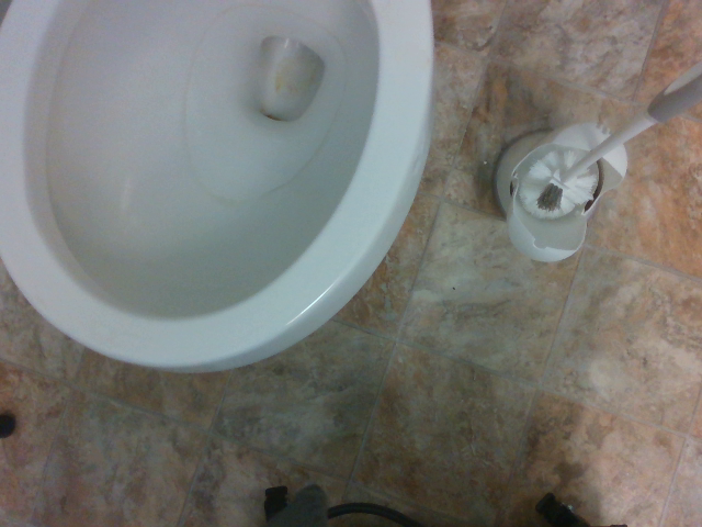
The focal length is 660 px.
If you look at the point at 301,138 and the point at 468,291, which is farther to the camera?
the point at 468,291

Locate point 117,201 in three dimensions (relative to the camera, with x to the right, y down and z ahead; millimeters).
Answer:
(-226, -53, 644)

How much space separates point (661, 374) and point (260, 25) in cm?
64.8

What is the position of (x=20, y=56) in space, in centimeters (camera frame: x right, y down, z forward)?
(-27.3, -16.5, 55.2)

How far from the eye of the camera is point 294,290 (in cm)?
50.6

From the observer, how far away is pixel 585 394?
0.86m

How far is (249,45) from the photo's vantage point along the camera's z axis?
2.466ft

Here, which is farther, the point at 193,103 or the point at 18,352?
the point at 18,352

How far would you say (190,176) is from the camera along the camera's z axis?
0.70 m

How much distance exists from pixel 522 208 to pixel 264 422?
0.43 m

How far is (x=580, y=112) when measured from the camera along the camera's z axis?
874 mm

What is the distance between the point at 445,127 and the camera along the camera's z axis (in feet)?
2.89

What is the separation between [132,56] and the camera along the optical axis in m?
0.65

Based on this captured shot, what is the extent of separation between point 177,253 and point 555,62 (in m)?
0.56

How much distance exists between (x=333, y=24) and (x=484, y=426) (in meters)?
0.53

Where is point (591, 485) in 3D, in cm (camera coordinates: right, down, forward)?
(30.5, 29.2, 85.5)

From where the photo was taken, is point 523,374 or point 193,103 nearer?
point 193,103

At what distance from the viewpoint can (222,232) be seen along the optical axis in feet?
2.17

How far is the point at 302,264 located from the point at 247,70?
1.153 ft

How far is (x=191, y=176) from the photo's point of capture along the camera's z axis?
70.4 centimetres

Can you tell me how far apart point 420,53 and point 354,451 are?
0.55 metres
